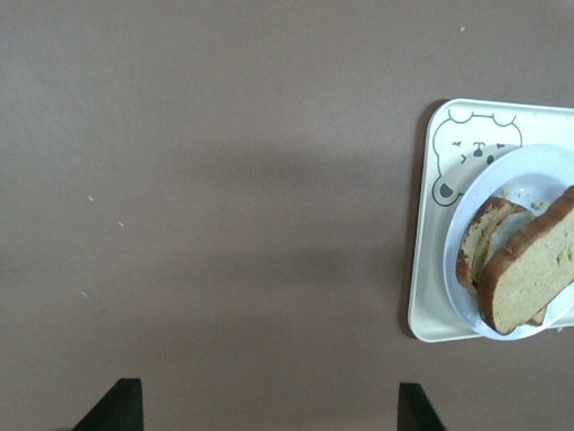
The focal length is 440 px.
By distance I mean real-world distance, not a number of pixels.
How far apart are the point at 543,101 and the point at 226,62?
35.3 centimetres

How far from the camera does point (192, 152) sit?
39.1cm

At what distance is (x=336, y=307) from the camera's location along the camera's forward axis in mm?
456

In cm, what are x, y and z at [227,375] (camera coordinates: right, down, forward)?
(-6.0, 16.2, 43.4)

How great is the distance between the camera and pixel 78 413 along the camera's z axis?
399 millimetres

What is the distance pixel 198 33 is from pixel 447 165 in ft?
0.92

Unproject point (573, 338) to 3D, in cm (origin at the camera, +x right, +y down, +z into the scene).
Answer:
(38.5, 16.4, 56.1)

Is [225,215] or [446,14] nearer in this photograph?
[225,215]

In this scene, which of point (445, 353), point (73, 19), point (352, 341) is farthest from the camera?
point (445, 353)

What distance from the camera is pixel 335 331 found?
460 millimetres

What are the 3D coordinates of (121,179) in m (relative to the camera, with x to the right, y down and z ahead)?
(-0.141, -0.030, 0.378)

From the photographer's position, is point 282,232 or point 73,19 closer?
point 73,19

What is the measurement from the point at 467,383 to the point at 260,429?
0.869 ft

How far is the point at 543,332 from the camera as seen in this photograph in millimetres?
544

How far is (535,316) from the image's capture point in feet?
1.53

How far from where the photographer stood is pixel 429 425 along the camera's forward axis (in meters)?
0.12

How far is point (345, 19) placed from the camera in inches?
16.07

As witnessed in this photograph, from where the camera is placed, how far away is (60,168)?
1.194 ft

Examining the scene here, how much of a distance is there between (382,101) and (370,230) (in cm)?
12.8

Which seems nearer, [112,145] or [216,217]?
[112,145]

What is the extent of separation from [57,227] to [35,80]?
11.8cm

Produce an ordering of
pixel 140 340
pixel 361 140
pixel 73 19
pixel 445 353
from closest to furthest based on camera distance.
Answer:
pixel 73 19 < pixel 140 340 < pixel 361 140 < pixel 445 353

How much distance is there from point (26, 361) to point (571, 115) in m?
0.61
